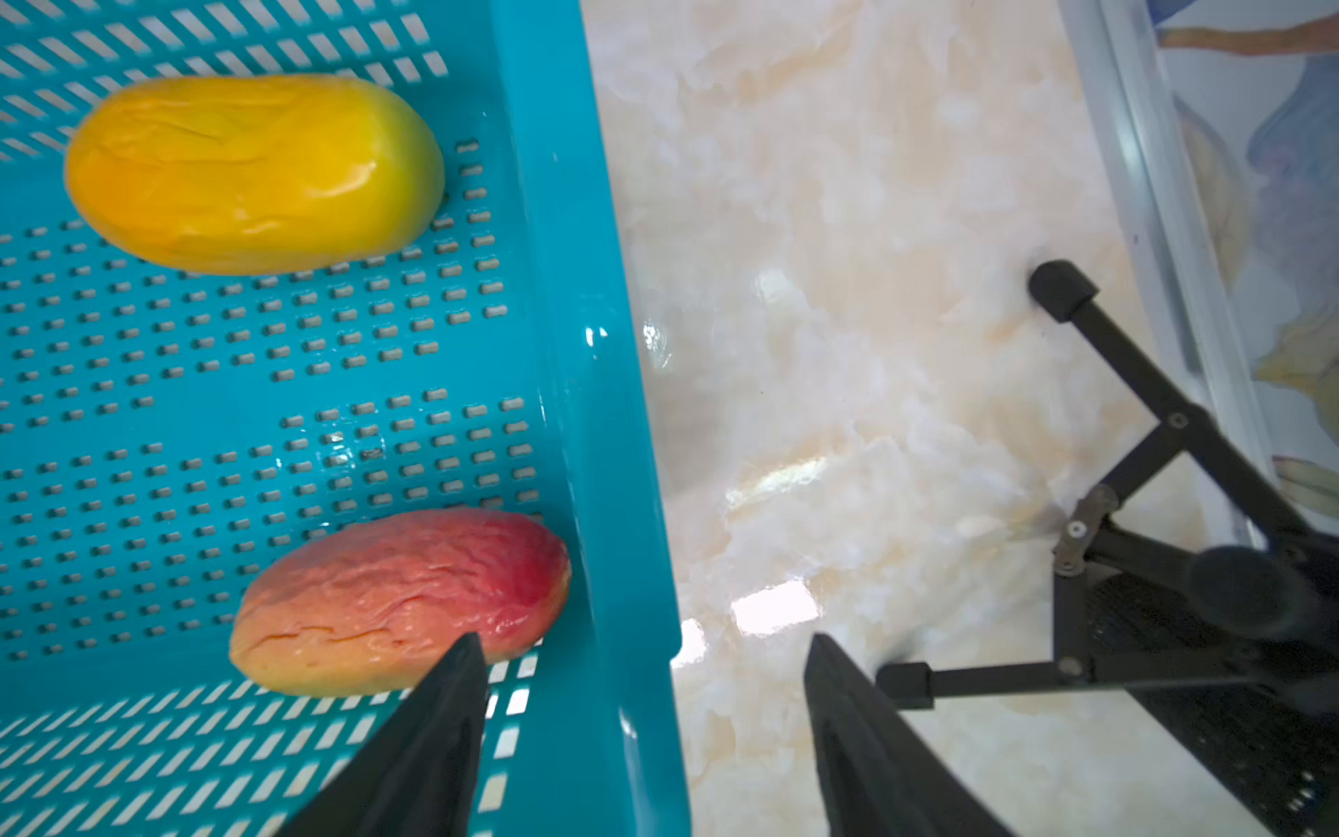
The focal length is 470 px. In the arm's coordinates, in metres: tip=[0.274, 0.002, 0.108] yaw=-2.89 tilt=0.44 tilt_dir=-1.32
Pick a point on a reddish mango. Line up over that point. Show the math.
Reddish mango: pixel (398, 600)
Spot straight below the gripper: (657, 668)
Offset right in the picture ≈ -0.079 m
Offset up in the picture ≈ -0.007 m (measured in the arm's xy plane; from this camera angle, the point appears above the landing spot)
Picture right, in the arm's axes = (cos(yaw), sin(yaw)) = (cos(-2.89), sin(-2.89)) = (-0.969, -0.249)
Picture up, in the arm's axes = (-sin(yaw), cos(yaw)) = (0.249, -0.969)
Move = offset right * picture right + offset up * picture up = -0.079 * (-0.969, -0.249) + (-0.007) * (0.249, -0.969) = (0.075, 0.026) m
New position = tip + move = (0.274, 0.002) + (0.075, 0.026) = (0.349, 0.028) m
Length of the move = sqrt(0.075^2 + 0.026^2) = 0.079 m
Already lined up (within 0.02 m)? 0.079 >= 0.02, so no
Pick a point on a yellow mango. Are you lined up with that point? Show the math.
Yellow mango: pixel (254, 175)
Spot straight below the gripper: (657, 668)
Offset right in the picture ≈ -0.121 m
Offset up in the picture ≈ 0.111 m
Picture right, in the arm's axes = (cos(yaw), sin(yaw)) = (cos(-2.89), sin(-2.89)) = (-0.969, -0.249)
Picture up, in the arm's axes = (-sin(yaw), cos(yaw)) = (0.249, -0.969)
Move = offset right * picture right + offset up * picture up = -0.121 * (-0.969, -0.249) + 0.111 * (0.249, -0.969) = (0.145, -0.077) m
New position = tip + move = (0.274, 0.002) + (0.145, -0.077) = (0.419, -0.075) m
Length of the move = sqrt(0.145^2 + (-0.077)^2) = 0.164 m
Lined up (within 0.02 m)? 0.164 >= 0.02, so no
